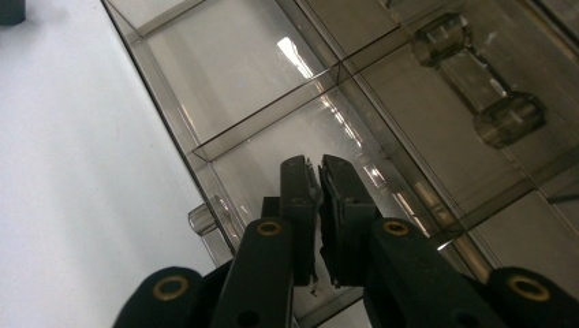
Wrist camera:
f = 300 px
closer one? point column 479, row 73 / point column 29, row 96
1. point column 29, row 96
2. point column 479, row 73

2. point column 479, row 73

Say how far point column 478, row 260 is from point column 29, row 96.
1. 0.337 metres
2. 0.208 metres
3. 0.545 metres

2. 0.208 metres

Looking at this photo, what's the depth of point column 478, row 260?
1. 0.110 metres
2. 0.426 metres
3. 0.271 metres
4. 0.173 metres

1. 0.110 metres

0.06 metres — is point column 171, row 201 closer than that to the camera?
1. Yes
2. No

2. No

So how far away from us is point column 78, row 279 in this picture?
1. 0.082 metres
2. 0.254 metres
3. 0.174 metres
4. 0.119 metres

4. 0.119 metres

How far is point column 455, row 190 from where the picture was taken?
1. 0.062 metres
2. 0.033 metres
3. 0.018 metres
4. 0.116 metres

4. 0.116 metres

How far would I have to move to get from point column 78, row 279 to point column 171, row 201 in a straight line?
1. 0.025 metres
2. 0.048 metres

2. 0.048 metres

